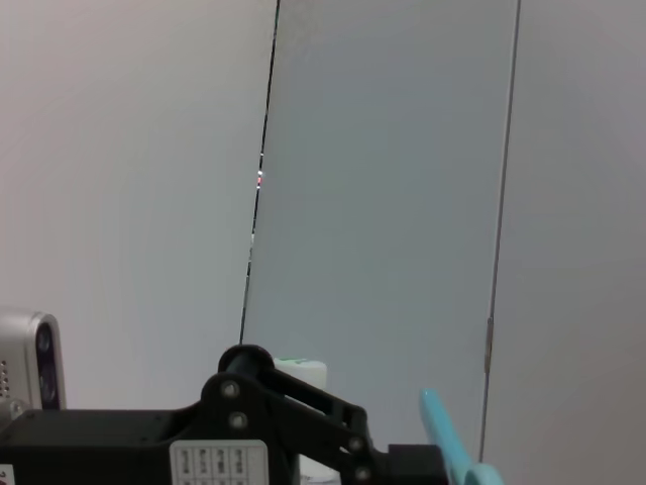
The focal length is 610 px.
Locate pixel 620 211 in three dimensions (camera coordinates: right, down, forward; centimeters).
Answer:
(22.3, -2.5, 47.3)

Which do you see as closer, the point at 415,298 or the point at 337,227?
the point at 415,298

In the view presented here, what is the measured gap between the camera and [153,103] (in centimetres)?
76.6

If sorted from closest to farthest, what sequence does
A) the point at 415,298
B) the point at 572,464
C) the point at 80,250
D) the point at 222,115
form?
the point at 572,464 → the point at 415,298 → the point at 80,250 → the point at 222,115

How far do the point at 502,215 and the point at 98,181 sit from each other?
0.466m

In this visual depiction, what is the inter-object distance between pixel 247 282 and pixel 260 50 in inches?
12.78

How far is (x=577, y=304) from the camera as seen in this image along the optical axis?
1.610 feet

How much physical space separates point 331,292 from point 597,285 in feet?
1.036

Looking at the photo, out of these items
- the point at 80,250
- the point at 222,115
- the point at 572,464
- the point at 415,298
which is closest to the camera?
the point at 572,464

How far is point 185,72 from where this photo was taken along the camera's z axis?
0.789 m

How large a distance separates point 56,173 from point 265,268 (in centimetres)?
28.1

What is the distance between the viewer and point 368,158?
0.695 metres

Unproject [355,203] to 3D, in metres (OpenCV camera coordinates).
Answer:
(0.030, -0.046, 0.703)

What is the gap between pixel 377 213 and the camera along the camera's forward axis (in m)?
0.675

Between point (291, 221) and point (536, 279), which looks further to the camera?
point (291, 221)

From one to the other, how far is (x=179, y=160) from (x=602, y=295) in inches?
20.91

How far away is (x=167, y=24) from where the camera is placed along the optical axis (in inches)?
30.41

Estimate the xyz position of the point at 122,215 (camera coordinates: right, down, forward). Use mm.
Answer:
(-252, -34, 748)

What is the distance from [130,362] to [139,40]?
15.53 inches

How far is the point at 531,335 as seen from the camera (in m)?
0.518

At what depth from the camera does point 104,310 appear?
0.739 meters

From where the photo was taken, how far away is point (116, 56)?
0.736 metres

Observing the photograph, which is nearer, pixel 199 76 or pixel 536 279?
pixel 536 279
